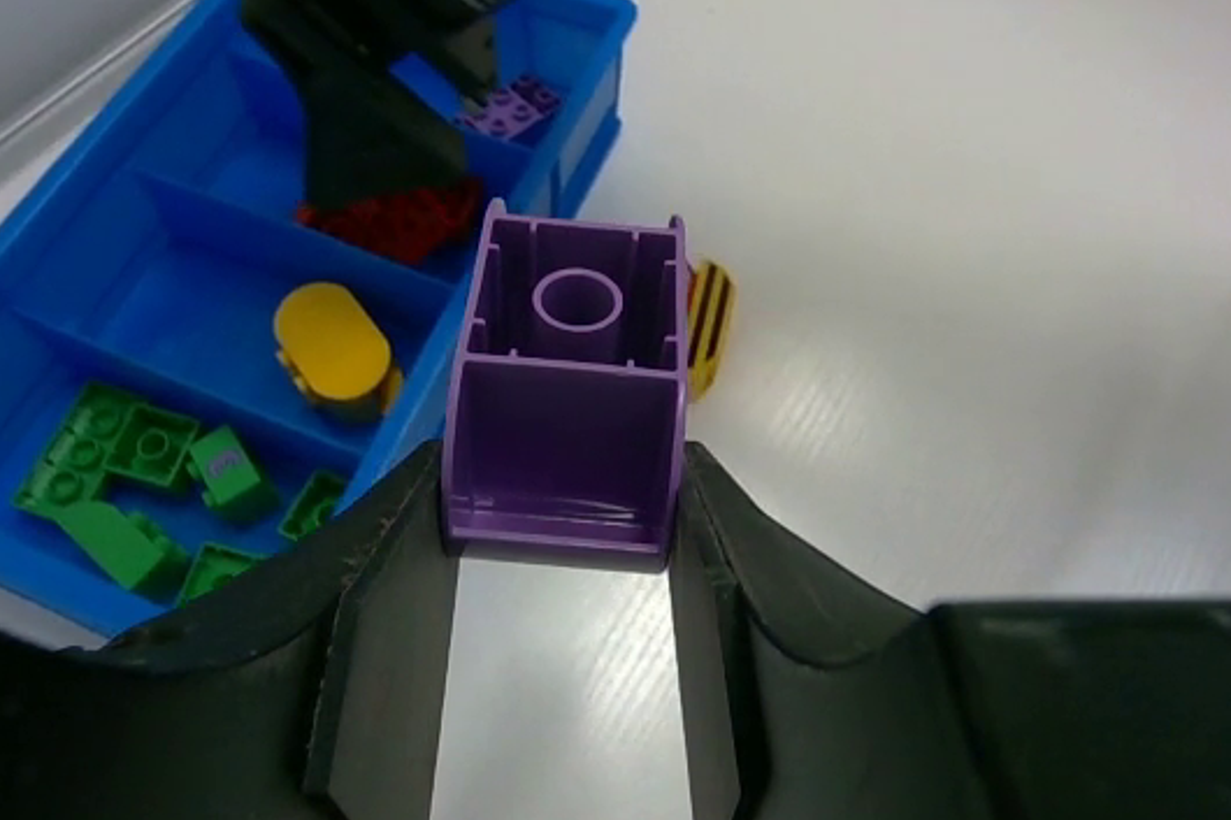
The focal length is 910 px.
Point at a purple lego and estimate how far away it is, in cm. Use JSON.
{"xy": [565, 416], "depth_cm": 12.5}
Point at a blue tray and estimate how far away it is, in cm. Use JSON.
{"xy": [147, 261], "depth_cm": 45.2}
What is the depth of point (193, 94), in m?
0.442
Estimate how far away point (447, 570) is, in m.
0.133
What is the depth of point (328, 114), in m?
0.325
